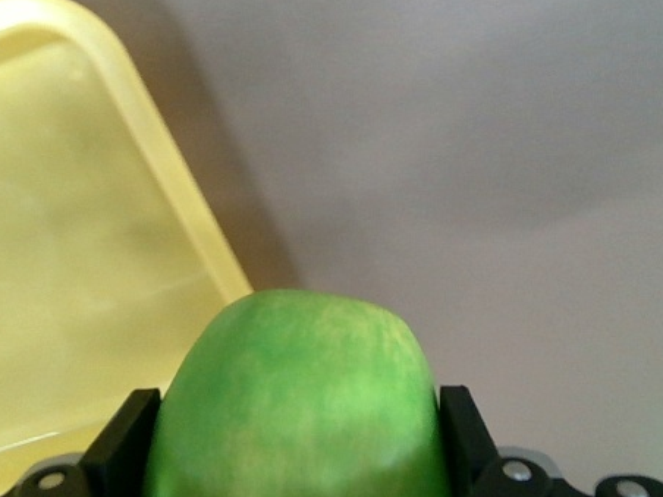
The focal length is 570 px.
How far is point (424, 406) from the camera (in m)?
0.135
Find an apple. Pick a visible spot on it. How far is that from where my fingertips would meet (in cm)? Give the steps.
Where the fingertips would meet: at (300, 405), depth ≈ 16.4 cm
Apple: at (297, 439), depth ≈ 11.7 cm
Forward = object depth - fingertip depth = 11.7 - 16.4 = -4.7 cm
Right of the fingertips ≈ 0.2 cm
Down from the fingertips ≈ -1.0 cm
Total distance = √(forward² + right² + down²) = √((-4.7)² + 0.2² + (-1.0)²) = 4.8 cm
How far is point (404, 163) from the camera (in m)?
0.284
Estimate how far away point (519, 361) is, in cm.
34.8
